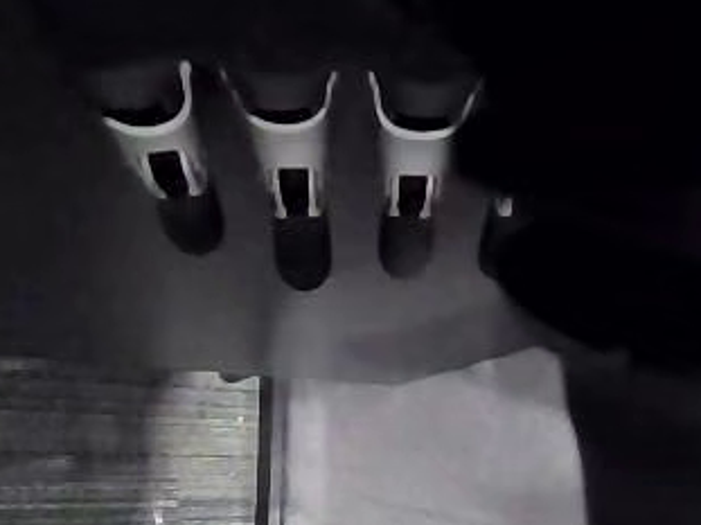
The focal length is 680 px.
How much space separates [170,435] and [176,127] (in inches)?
23.69

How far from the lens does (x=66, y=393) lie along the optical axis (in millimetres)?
653

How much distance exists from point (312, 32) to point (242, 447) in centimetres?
68.5

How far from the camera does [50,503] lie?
0.625 m

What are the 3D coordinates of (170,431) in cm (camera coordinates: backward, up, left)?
(-69.1, -17.6, 18.7)

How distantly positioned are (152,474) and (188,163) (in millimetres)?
589

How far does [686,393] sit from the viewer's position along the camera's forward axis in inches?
2.76

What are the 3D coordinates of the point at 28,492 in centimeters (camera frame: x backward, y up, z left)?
(-61.7, -21.4, 29.9)

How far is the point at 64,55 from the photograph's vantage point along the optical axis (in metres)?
0.101

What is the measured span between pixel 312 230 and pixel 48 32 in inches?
2.70

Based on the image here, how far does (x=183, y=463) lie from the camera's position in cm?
68.9

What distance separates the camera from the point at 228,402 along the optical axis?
0.724 meters

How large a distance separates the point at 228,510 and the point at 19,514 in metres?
0.198

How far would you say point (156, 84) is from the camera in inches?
4.85

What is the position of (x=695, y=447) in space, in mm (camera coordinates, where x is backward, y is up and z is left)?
(-73, -21, -39)

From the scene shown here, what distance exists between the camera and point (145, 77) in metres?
0.114

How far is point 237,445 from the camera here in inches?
28.22

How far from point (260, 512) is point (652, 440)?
0.694 metres
